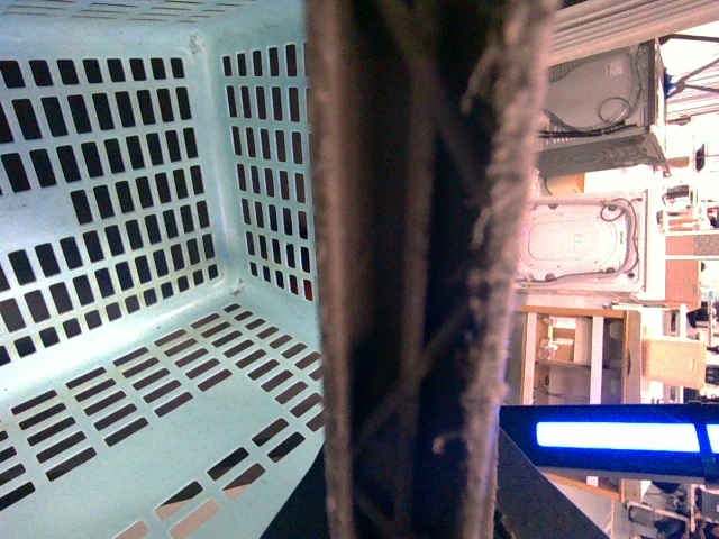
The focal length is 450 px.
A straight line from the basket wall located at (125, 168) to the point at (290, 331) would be 6.1in long.
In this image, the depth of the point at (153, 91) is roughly 11.1in.
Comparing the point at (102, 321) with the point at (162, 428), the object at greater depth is the point at (102, 321).
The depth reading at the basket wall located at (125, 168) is 11.4in.
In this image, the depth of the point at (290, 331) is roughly 13.0in.
